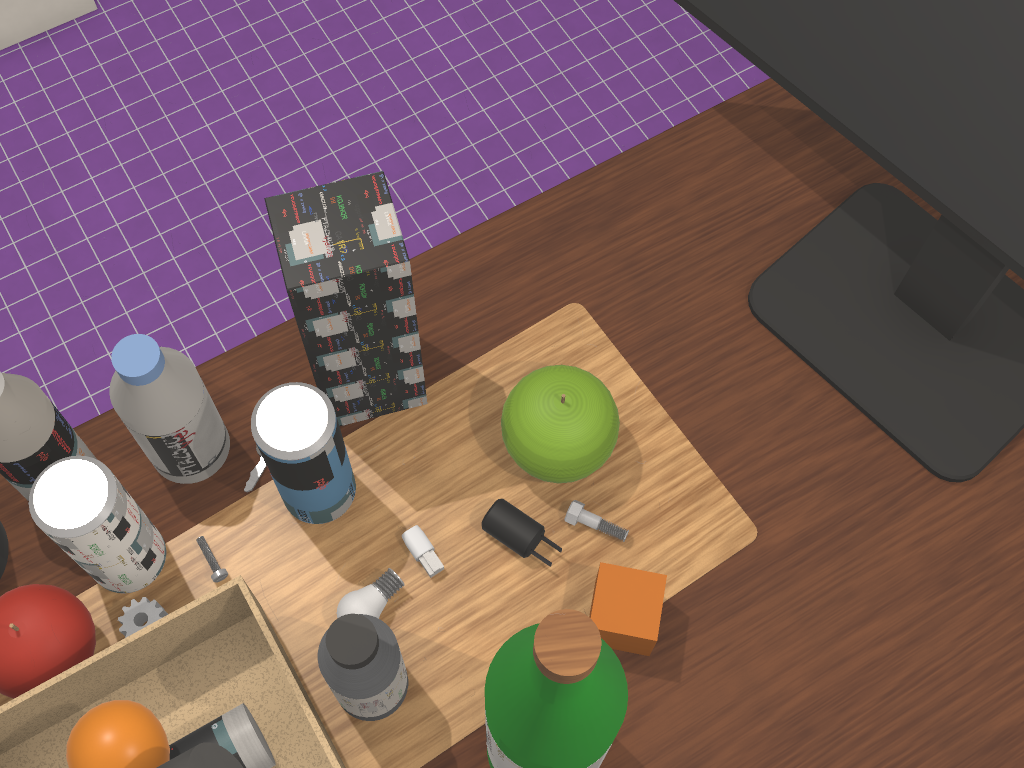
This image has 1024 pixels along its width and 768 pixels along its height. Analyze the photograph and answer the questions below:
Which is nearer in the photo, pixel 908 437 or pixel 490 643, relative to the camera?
pixel 490 643

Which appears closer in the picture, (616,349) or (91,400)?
(616,349)

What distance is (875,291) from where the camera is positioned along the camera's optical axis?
96.4 cm

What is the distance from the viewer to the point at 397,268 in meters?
0.742

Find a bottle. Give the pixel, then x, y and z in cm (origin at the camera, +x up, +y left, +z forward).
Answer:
(167, 410), at (-1.7, 22.2, 80.2)

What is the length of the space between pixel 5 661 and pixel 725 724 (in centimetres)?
46.7

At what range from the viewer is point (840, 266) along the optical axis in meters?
0.973

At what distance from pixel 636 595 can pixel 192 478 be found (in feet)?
1.076

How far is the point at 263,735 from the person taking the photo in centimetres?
82.5

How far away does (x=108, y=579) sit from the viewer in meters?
0.830

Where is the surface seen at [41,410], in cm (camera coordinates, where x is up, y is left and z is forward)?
(-1.7, 29.9, 79.1)

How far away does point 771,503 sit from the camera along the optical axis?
2.957 feet

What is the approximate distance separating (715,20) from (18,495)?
60.8cm

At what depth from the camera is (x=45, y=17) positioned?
2.187 metres

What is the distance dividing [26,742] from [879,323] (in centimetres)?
67.7

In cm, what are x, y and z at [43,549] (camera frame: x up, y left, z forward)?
(-11.7, 33.1, 88.0)

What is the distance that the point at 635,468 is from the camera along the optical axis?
0.910m

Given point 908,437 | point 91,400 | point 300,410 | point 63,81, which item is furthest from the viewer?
point 63,81
